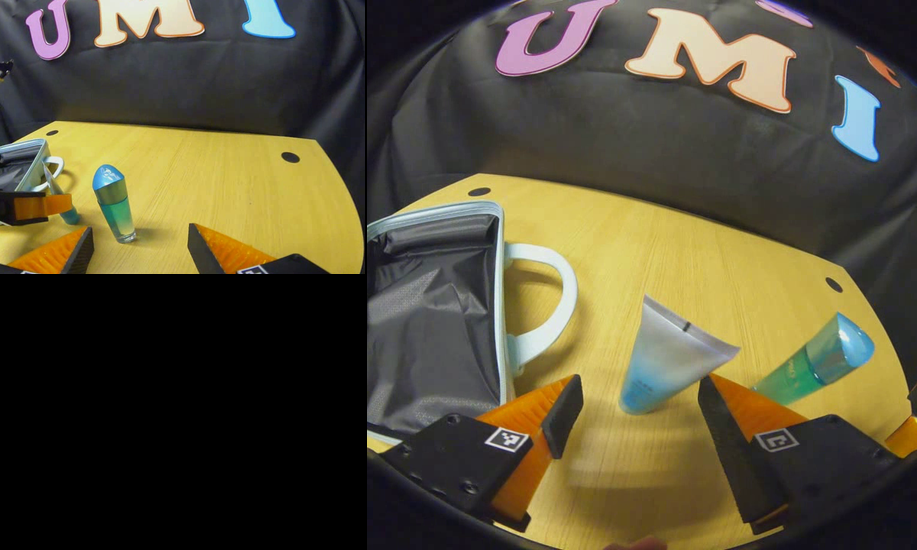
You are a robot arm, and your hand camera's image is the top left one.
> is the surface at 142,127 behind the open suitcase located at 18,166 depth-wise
Yes
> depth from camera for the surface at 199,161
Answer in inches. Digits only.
18.5
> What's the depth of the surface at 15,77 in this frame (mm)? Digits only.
686
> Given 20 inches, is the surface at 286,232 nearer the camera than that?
Yes
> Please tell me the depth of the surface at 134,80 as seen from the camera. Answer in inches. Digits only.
24.7
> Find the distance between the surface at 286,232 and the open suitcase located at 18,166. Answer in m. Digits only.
0.675
